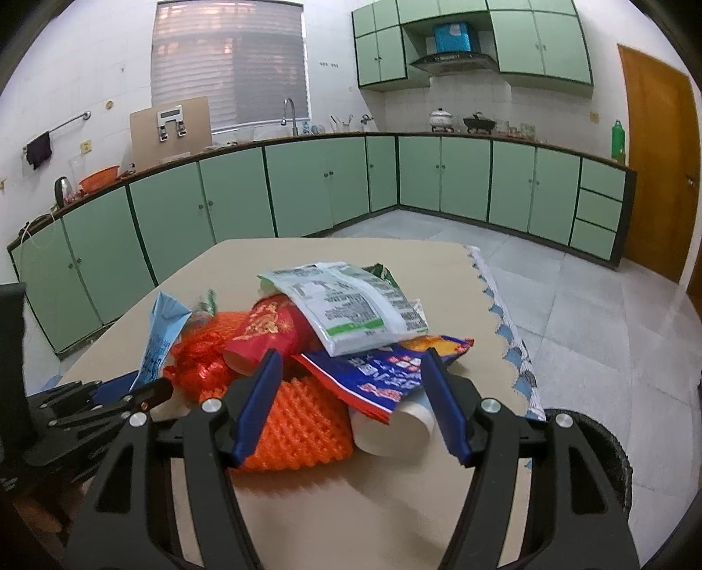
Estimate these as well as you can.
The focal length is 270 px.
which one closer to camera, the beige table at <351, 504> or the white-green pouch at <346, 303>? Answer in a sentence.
Of the white-green pouch at <346, 303> and the beige table at <351, 504>, the one nearer the lens is the beige table.
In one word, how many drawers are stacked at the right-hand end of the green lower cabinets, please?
Three
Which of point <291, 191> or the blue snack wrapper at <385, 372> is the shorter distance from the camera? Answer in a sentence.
Of point <291, 191> and the blue snack wrapper at <385, 372>, the one in front from the camera's view is the blue snack wrapper at <385, 372>.
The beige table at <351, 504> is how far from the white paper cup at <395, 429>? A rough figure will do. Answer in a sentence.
Between the white paper cup at <395, 429> and the beige table at <351, 504>, the distance is 6 cm.
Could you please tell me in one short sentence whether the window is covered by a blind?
Yes, the window is covered by a blind.
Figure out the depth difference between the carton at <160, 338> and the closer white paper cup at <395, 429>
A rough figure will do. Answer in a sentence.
The depth gap between the white paper cup at <395, 429> and the farther carton at <160, 338> is 3 cm.
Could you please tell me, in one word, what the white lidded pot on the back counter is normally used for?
Cooking
